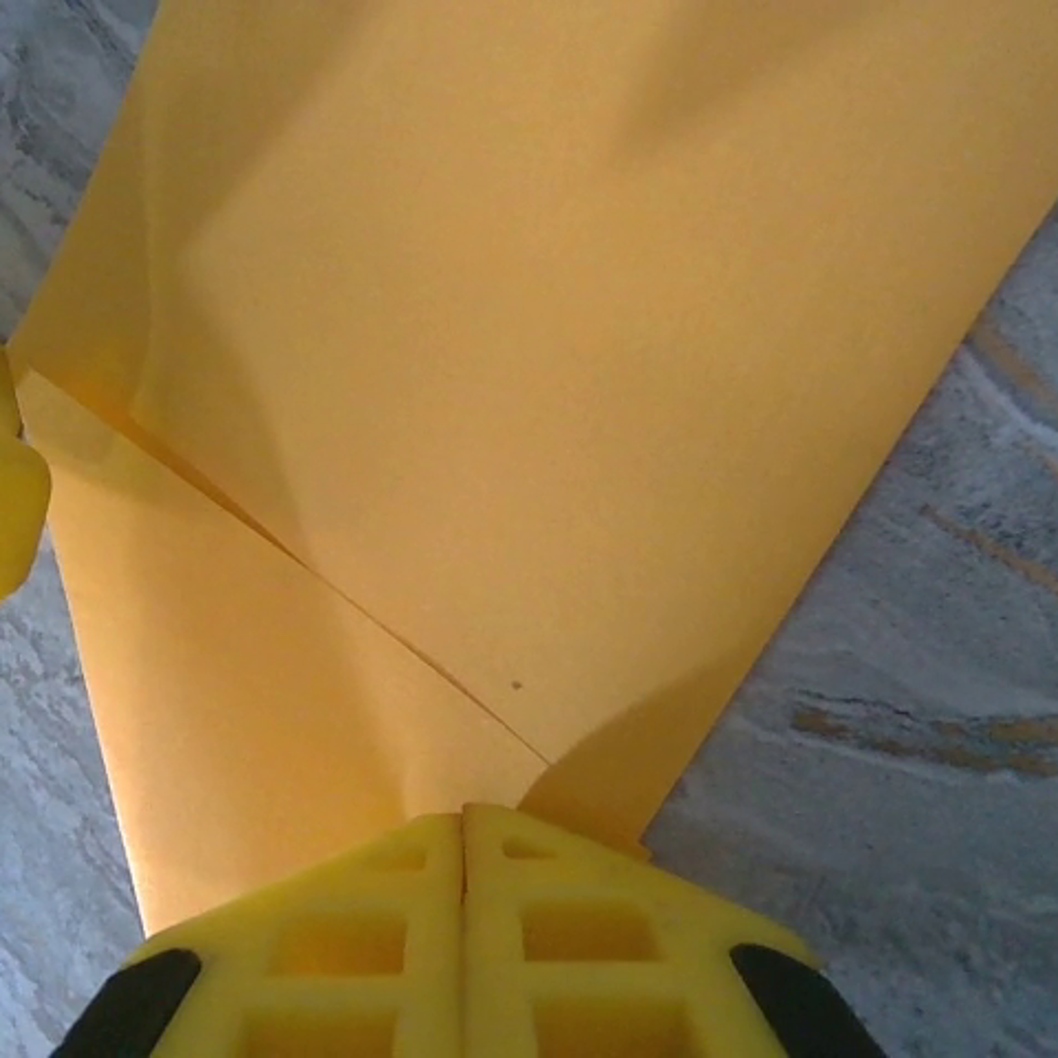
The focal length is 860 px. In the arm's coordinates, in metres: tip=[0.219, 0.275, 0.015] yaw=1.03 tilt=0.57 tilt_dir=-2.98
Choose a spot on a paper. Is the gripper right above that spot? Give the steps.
Paper: pixel (547, 314)
Spot straight below the gripper: (472, 848)
Offset right in the image ~ 0.011 m
Offset up in the image ~ 0.058 m
Image right, in the arm's axes = (cos(yaw), sin(yaw)) = (cos(1.03), sin(1.03)) = (0.515, 0.857)
Image up, in the arm's axes = (-sin(yaw), cos(yaw)) = (-0.857, 0.515)
Move = offset right * image right + offset up * image up = 0.011 * (0.515, 0.857) + 0.058 * (-0.857, 0.515) = (-0.044, 0.039) m
New position = tip + move = (0.219, 0.275) + (-0.044, 0.039) = (0.175, 0.314) m
Distance to move = sqrt((-0.044)**2 + 0.039**2) = 0.059 m
Lined up (within 0.02 m)? 0.059 >= 0.02, so no
